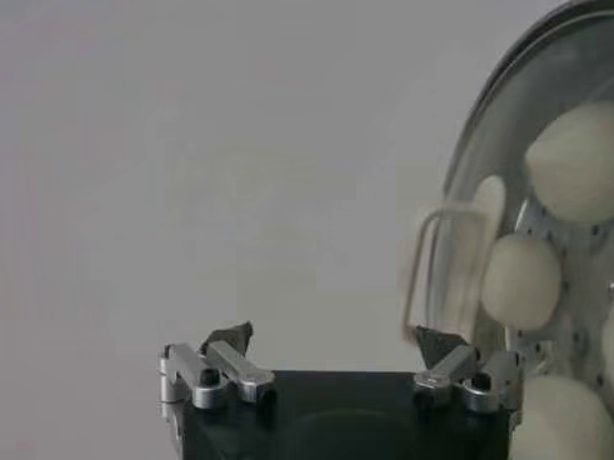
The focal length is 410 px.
For the point at (507, 254) versus the point at (377, 145), closer to the camera is the point at (507, 254).
The estimated depth of the point at (248, 129) from the camera is 0.571 metres.
Relative to the camera, the point at (226, 24) sits at a depth of 0.551 metres.
Straight-line distance, the point at (507, 254) to the point at (248, 129): 0.380 metres.
The camera is separated from the point at (68, 408) by 0.631 metres.
In camera coordinates, the point at (389, 286) has a depth of 0.622 metres.
A string stretched from the point at (377, 145) to the point at (0, 400) would measure 0.667 metres.
